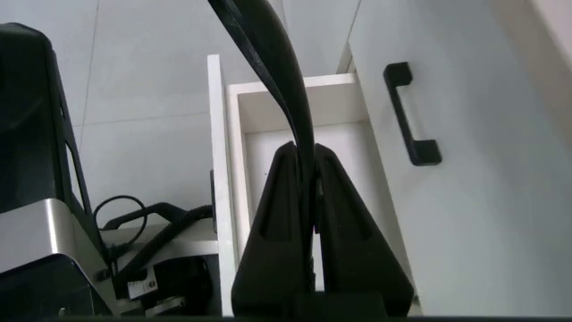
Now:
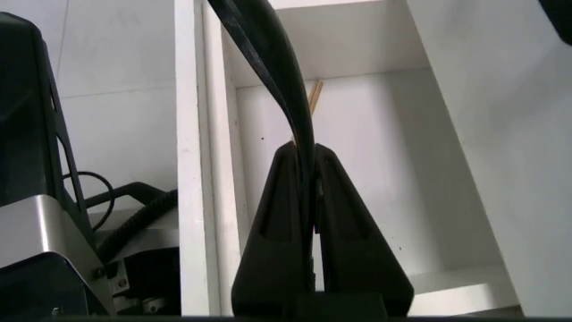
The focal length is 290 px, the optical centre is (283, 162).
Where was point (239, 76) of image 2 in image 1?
[247, 124]
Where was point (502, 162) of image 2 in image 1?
[406, 208]
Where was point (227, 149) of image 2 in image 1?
[243, 192]
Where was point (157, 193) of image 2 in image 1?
[180, 212]
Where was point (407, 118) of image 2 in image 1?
[374, 158]
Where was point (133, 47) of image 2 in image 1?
[150, 79]
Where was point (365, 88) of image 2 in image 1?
[343, 134]
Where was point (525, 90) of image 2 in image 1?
[412, 171]
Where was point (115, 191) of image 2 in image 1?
[146, 210]
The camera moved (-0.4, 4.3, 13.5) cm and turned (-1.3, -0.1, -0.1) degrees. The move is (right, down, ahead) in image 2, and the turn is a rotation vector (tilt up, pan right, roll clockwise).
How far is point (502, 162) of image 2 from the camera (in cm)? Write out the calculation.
Match in image 1: (406, 208)
Lens distortion: small
Without the rotation = (406, 208) rotated by (1.3, 0.1, 0.1) degrees = (406, 202)
Disparity in x = 406 - 502 = -96 px
Pixels from centre = 406 - 283 = 123 px
Depth = (focal length * move right - pixels from centre * move ahead) / disparity = (290 * (-0.4) - 123 * 13.5) / (-96) = (-116 - 1660.5) / (-96) = -1776.5 / (-96) = 18.5 cm
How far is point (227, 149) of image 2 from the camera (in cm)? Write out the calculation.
Match in image 1: (243, 192)
Lens distortion: small
Without the rotation = (243, 192) rotated by (1.3, 0.1, 0.1) degrees = (244, 185)
Disparity in y = 185 - 149 = 36 px
Pixels from centre = 185 - 162 = 23 px
Depth = (focal length * move down - pixels from centre * move ahead) / disparity = (290 * 4.3 - 23 * 13.5) / 36 = (1247 - 310.5) / 36 = 936.5 / 36 = 26.0 cm
